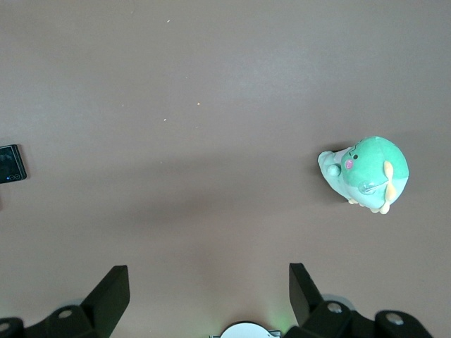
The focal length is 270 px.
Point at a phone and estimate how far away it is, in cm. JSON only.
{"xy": [12, 164], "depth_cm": 62.8}
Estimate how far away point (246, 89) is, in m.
0.59
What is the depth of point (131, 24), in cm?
56.9
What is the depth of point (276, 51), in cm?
56.7
